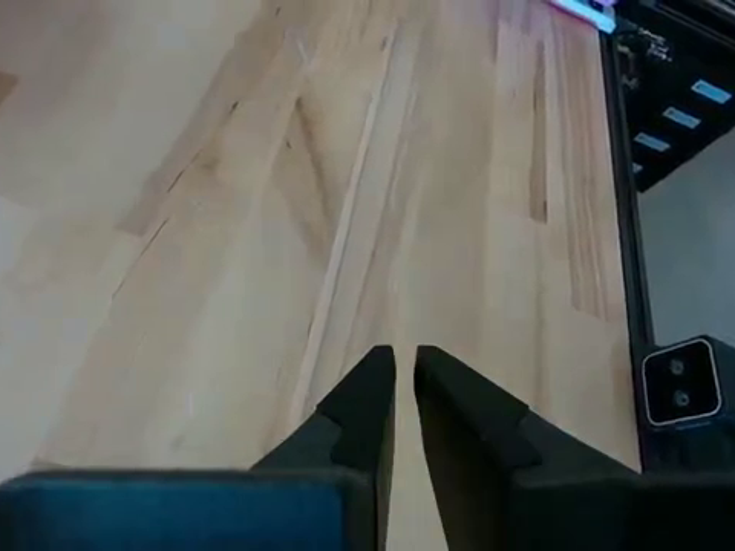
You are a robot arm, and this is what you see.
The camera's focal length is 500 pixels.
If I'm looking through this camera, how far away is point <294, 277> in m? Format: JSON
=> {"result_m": 0.263}
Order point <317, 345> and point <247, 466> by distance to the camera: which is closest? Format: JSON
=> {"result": "point <247, 466>"}
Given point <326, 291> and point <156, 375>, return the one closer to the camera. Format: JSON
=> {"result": "point <156, 375>"}
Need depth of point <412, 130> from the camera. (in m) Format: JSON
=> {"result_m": 0.344}
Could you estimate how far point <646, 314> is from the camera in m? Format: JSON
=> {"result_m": 0.336}
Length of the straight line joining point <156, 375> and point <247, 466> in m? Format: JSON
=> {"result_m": 0.057}
